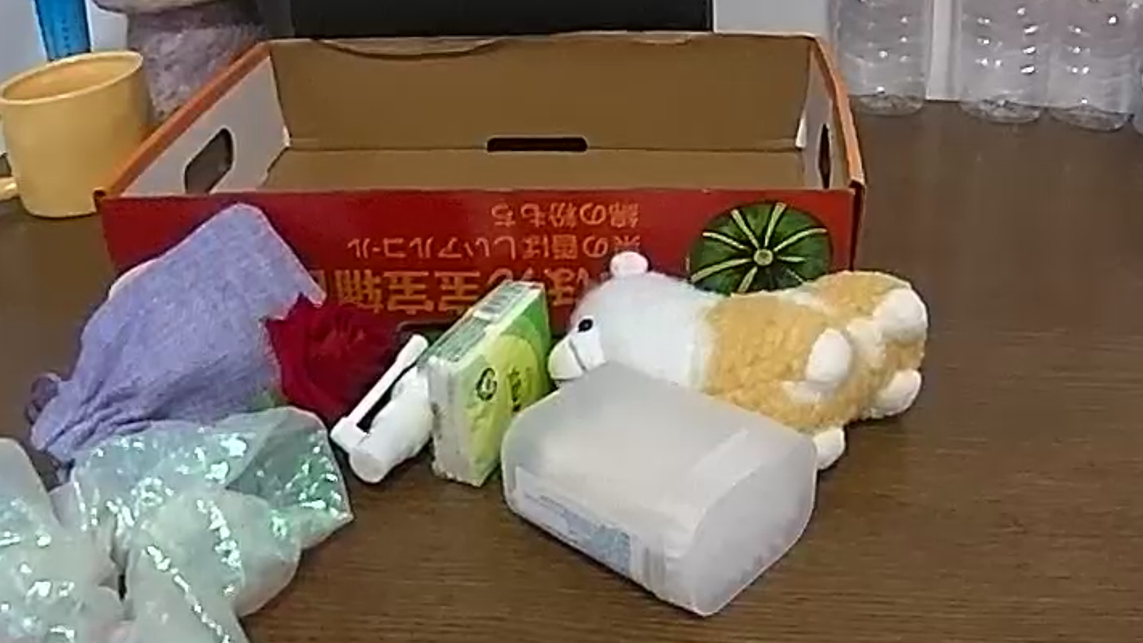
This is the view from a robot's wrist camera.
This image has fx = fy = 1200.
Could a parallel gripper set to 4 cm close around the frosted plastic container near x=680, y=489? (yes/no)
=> no
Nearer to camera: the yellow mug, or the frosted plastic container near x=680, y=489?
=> the frosted plastic container
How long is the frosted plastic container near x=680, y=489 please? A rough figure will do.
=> 10 cm
